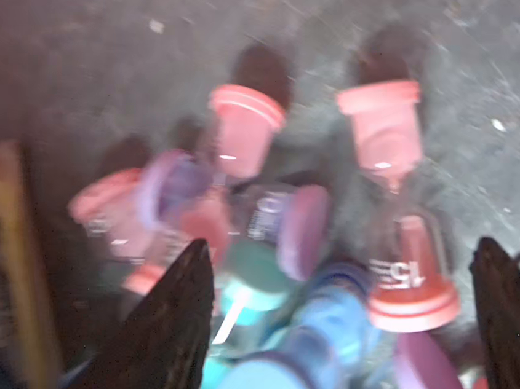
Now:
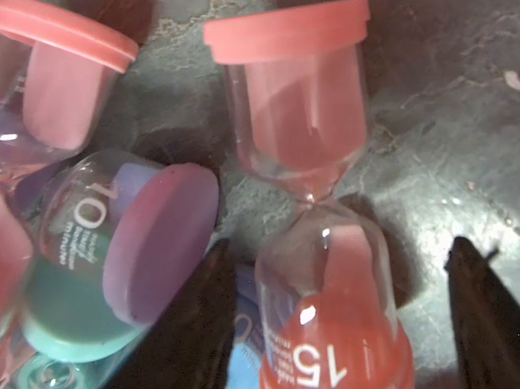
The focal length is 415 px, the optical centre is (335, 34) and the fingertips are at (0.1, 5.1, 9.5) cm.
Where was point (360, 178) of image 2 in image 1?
[418, 191]
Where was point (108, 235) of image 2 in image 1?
[282, 216]
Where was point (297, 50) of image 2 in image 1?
[389, 103]
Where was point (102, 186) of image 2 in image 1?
[271, 192]
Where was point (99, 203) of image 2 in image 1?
[273, 200]
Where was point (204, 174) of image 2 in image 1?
[325, 191]
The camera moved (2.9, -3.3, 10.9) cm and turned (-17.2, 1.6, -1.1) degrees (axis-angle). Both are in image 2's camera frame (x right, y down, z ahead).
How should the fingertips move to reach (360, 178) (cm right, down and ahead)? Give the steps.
Match in image 1: (418, 191)
Lens distortion: small
Without the rotation = (418, 191) rotated by (17.2, -1.6, 1.1) degrees = (399, 60)
Parallax in y = 60 - 178 = -118 px
Pixels from centre = 60 - 34 = 26 px
Depth = (focal length * move down - pixels from centre * move ahead) / parallax = (415 * (-3.3) - 26 * 10.9) / (-118) = (-1369.5 - 283.4) / (-118) = -1652.9 / (-118) = 14.0 cm
Right of the camera: about 0.8 cm
Down from the camera: about 4.6 cm
From the fingertips = (right, down, depth) - fingertips = (0.8, 4.6, 14.0) - (0.1, 5.1, 9.5) = (0.7, -0.5, 4.5) cm
Would the fingertips close on that exact spot? no
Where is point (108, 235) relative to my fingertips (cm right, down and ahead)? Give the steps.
Match in image 1: (282, 216)
Lens distortion: small
Without the rotation = (282, 216) rotated by (17.2, -1.6, 1.1) degrees = (273, 80)
Parallax in x = 273 - 108 = 165 px
Pixels from centre = 273 - 335 = -62 px
Depth = (focal length * move right - pixels from centre * move ahead) / parallax = (415 * 2.9 - (-62) * 10.9) / 165 = (1203.5 - (-675.8)) / 165 = 1879.3 / 165 = 11.4 cm
Right of the camera: about -6.3 cm
Down from the camera: about 5.2 cm
From the fingertips = (right, down, depth) - fingertips = (-6.3, 5.2, 11.4) - (0.1, 5.1, 9.5) = (-6.4, 0.1, 1.9) cm
Would the fingertips close on that exact spot? no
